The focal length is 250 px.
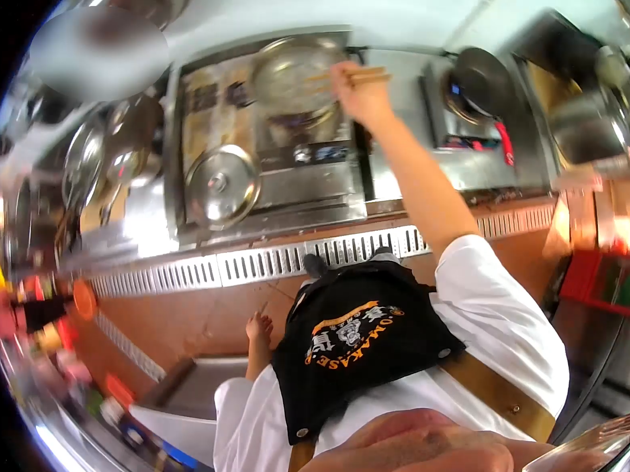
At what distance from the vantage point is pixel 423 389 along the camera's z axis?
0.184m

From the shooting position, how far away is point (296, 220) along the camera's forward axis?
0.981 metres

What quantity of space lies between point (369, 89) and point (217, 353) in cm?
173.1

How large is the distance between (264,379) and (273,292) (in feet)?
3.657

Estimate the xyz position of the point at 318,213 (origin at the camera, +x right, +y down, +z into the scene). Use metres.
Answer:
(0.014, -0.088, 0.972)

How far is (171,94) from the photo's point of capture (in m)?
0.686

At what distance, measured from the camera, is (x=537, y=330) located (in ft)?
0.493

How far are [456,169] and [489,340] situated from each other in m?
0.887

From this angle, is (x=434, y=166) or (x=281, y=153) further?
(x=281, y=153)

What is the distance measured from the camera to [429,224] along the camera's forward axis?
380 millimetres

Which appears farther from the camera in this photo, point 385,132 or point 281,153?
point 281,153

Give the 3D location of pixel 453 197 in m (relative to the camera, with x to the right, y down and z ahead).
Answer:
(0.217, -0.062, 0.341)

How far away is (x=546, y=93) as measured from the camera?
589 mm

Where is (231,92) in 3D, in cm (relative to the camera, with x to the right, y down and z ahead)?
(-27.0, -42.9, 62.9)

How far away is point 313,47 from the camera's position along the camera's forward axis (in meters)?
0.567

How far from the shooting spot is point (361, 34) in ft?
2.798

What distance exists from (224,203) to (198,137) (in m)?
0.298

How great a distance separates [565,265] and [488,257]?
2.345 m

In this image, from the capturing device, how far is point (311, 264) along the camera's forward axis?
1482 mm

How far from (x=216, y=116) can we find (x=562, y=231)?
2.733m
